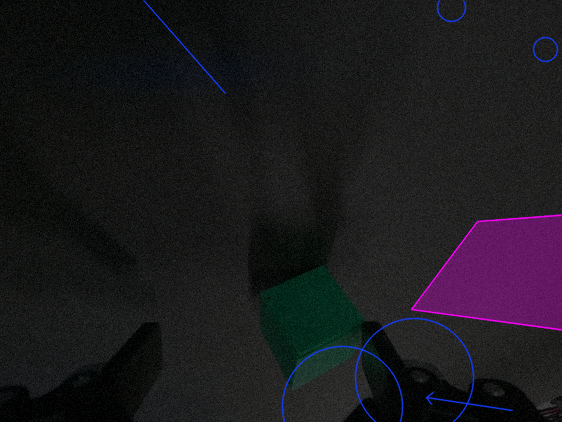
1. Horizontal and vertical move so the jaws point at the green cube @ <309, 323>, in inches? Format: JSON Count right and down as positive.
{"right_in": 0.8, "down_in": -0.7}
